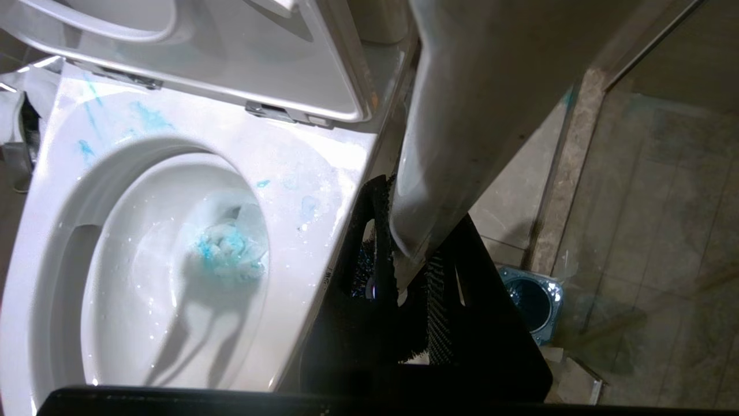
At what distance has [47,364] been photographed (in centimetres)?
42.4

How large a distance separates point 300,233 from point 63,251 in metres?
0.307

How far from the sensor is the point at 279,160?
390 mm

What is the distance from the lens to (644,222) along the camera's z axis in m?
0.679

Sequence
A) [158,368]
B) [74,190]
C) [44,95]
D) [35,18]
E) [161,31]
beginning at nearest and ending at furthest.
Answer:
[161,31] < [35,18] < [74,190] < [158,368] < [44,95]

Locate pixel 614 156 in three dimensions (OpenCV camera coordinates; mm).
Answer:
(477, -101, 721)

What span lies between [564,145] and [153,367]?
0.791m

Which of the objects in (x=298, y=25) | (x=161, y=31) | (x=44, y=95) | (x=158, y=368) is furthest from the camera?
(x=44, y=95)

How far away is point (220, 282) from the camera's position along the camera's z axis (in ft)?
1.832

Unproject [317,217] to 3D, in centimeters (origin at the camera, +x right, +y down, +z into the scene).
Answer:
(-5.5, 1.0, 38.0)

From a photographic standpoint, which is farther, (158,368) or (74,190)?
(158,368)

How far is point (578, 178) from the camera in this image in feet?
2.333

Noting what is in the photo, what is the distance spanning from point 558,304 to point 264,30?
547 millimetres

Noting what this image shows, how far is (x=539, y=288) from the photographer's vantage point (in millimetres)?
570

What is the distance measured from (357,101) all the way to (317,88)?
0.114 feet

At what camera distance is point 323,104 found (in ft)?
1.093

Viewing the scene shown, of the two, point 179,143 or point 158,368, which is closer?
point 179,143

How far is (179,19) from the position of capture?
0.266m

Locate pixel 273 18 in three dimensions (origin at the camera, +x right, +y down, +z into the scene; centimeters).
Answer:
(-6.3, -12.3, 24.0)

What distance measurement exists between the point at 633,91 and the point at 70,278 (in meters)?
0.949

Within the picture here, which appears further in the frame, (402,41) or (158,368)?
(158,368)

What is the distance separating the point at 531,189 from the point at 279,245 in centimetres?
57.4

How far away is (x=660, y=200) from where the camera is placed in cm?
69.1
